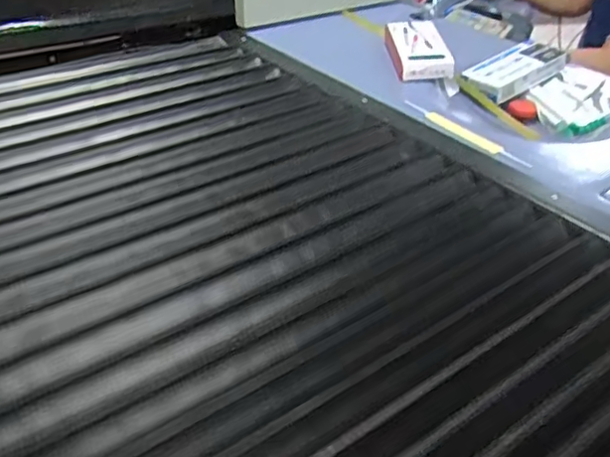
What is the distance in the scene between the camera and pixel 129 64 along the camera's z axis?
2.828 feet

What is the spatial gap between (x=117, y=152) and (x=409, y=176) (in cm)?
32.2

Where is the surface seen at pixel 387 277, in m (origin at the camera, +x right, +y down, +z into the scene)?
(0.067, 0.040, 0.503)

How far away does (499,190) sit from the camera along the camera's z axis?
614mm

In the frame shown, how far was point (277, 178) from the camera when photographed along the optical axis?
2.037 feet

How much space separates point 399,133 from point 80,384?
437 millimetres

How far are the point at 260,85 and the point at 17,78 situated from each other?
0.32 meters

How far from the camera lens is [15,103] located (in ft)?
2.46

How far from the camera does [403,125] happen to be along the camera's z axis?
702mm

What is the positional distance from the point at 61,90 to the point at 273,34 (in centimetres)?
33.0

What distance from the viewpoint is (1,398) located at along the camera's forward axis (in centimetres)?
40.6

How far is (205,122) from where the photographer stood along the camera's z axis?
73.3 cm

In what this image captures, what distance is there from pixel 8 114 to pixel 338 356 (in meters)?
0.52

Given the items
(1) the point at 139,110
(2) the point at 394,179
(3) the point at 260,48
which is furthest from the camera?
(3) the point at 260,48

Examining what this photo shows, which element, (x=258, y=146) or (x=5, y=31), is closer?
(x=258, y=146)

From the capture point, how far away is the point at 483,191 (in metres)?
0.61

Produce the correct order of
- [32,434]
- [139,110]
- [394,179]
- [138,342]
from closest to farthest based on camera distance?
[32,434] → [138,342] → [394,179] → [139,110]

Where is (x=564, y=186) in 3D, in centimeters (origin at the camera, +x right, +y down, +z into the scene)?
(26.0, -4.2, 61.8)

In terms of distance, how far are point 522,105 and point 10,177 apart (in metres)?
0.62

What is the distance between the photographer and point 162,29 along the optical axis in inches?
36.46

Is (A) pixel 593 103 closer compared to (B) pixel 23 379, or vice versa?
(B) pixel 23 379

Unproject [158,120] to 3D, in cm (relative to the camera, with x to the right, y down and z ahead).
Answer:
(-17.6, -13.0, 74.4)

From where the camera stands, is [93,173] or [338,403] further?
[93,173]
